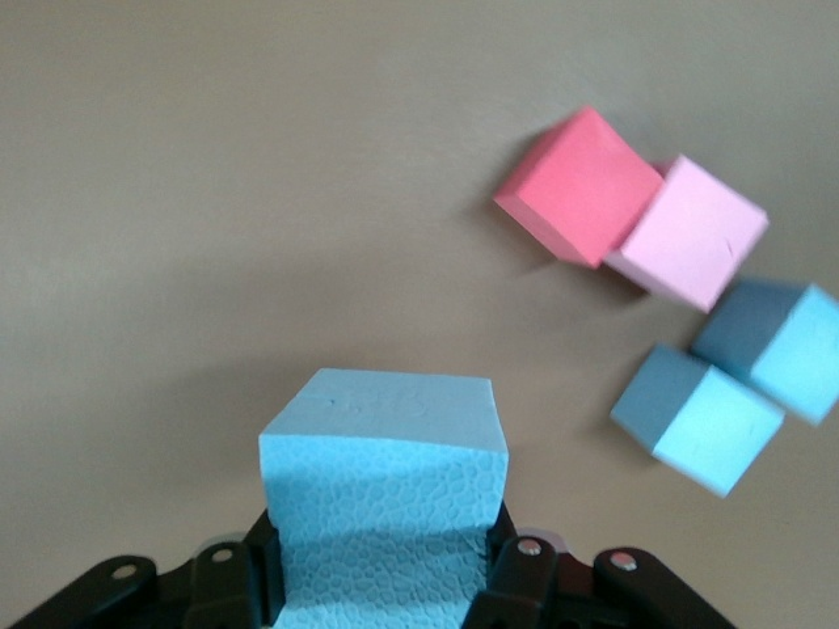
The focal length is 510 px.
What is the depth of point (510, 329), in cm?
33.8
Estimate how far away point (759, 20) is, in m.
0.31
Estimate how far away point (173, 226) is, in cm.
30.8
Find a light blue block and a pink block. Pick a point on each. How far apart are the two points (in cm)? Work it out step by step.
Light blue block: pixel (383, 464), depth ≈ 12.3 cm
Pink block: pixel (698, 232), depth ≈ 27.6 cm
Gap in the image plane ≈ 18.0 cm
Depth gap = 27.6 - 12.3 = 15.3 cm
Straight-line distance = sqrt(gap in the image plane^2 + depth gap^2) = sqrt(18.0^2 + 15.3^2) = 23.6 cm
